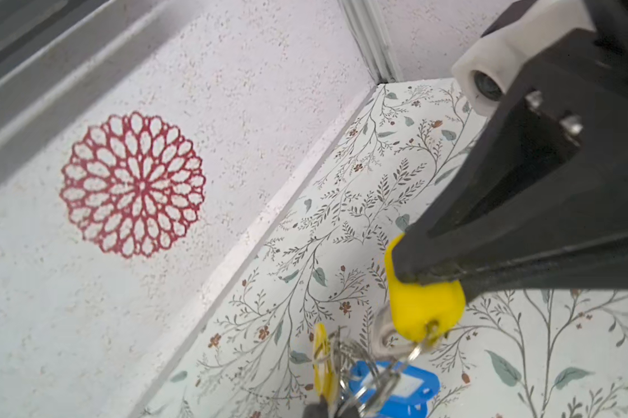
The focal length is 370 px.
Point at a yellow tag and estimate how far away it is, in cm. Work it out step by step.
Pixel: (420, 304)
Endpoints: (386, 273), (452, 326)
Span in the image = √((452 - 386)² + (326 - 273)²) = 85 px
Real span ≈ 2.6 cm
Depth = focal length · real span / span in the image = 370 · 2.6 / 85 = 11.3 cm
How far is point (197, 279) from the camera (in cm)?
54.5
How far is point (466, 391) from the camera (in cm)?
30.4
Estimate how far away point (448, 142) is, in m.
0.509
